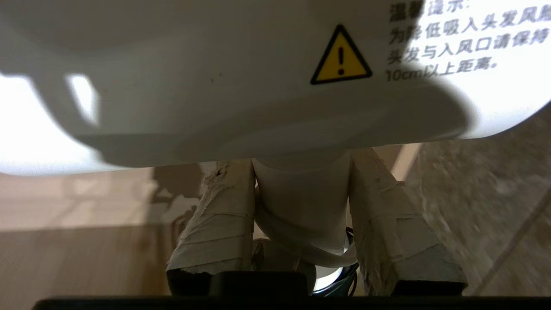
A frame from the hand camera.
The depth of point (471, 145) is 285 mm.
